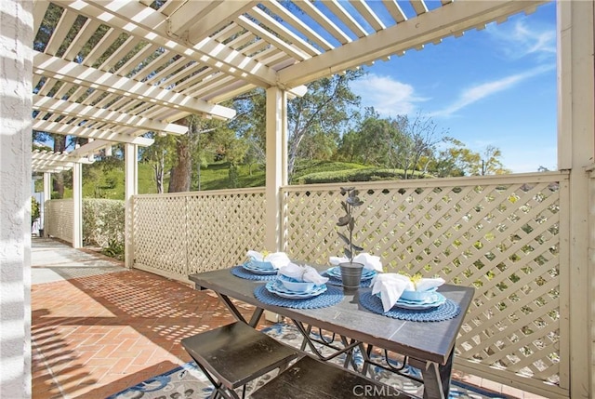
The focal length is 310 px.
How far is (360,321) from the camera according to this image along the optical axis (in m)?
1.29

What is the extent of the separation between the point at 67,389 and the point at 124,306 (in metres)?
1.83

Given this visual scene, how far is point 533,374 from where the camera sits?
2193mm

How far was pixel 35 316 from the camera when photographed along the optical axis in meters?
3.61

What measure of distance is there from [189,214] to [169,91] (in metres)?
2.00

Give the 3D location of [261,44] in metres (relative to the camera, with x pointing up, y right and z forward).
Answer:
(1.47, -0.34, 2.96)

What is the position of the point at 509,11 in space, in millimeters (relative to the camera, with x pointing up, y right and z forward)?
(1310, 1482, 2184)

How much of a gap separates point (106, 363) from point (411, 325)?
8.49 ft

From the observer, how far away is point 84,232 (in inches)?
388

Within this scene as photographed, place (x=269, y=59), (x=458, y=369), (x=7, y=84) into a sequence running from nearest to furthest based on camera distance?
(x=7, y=84) → (x=458, y=369) → (x=269, y=59)

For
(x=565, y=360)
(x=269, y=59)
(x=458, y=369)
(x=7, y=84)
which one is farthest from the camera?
(x=269, y=59)

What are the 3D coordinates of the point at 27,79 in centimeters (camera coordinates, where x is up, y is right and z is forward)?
(37, -83, 96)

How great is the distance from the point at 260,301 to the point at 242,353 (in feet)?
1.31

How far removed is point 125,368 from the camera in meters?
2.50

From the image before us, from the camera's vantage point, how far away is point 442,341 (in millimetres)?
1097

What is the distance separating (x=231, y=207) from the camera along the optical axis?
443cm

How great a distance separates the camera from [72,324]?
340cm

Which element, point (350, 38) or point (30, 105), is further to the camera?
point (350, 38)

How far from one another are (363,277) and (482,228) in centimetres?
116

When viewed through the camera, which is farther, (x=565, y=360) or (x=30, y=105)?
(x=565, y=360)

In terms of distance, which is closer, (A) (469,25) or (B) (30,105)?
(B) (30,105)

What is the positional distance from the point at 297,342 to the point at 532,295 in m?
1.93

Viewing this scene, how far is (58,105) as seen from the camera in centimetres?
423
